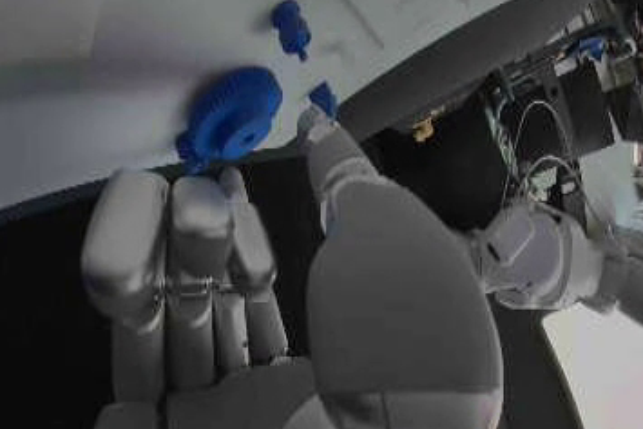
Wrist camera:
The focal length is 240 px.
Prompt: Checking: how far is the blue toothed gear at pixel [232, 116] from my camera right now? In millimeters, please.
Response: 130 millimeters

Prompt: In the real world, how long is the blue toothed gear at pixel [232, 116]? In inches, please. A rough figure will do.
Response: 3 inches

